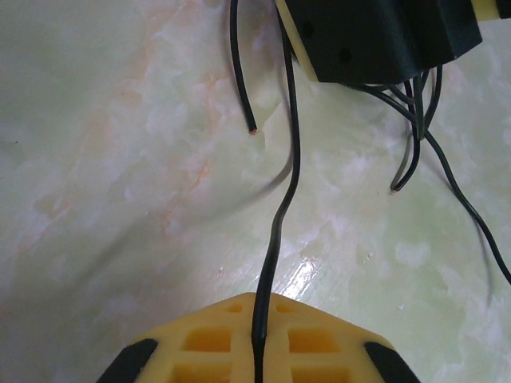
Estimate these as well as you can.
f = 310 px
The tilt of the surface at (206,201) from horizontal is 0 degrees.
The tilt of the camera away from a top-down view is 26 degrees.
